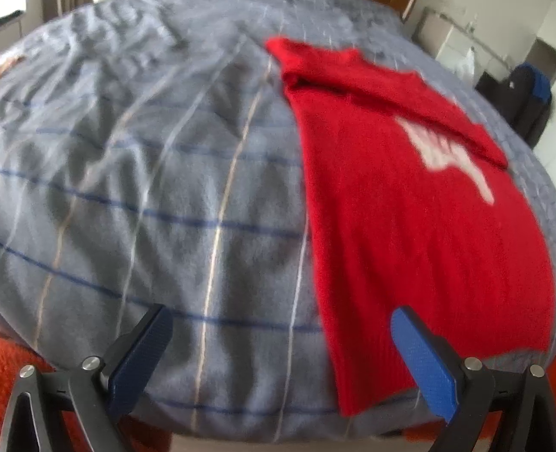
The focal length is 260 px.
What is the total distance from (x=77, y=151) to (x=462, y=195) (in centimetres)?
30.8

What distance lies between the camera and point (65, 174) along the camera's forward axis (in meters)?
0.123

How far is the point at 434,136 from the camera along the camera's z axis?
251 millimetres

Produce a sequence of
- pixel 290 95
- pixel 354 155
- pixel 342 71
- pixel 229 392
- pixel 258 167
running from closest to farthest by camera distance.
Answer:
1. pixel 229 392
2. pixel 258 167
3. pixel 354 155
4. pixel 290 95
5. pixel 342 71

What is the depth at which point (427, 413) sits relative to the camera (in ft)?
0.392

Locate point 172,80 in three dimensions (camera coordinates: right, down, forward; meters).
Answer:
(-0.096, -0.133, 0.200)

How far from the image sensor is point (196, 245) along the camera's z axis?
0.125 meters

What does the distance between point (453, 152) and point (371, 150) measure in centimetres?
14.4

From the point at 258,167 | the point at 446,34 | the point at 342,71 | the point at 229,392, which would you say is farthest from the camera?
the point at 446,34

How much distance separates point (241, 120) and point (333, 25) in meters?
0.687

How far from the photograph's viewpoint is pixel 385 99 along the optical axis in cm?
24.4

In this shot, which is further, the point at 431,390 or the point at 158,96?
the point at 158,96

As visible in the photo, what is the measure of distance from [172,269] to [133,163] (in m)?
0.073

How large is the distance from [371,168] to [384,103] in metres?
0.121

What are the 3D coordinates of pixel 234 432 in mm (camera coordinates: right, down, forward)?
(-23, 106, 103)

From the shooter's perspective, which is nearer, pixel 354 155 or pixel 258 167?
pixel 258 167

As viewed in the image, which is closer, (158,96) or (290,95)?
(158,96)

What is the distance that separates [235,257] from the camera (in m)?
0.127

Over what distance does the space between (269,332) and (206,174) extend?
0.302 feet

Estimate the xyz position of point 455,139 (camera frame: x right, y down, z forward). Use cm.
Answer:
(22.6, -11.2, 26.8)

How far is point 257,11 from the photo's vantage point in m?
0.509

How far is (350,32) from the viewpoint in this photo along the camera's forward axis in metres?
0.539

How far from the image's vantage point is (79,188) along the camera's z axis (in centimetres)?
12.2
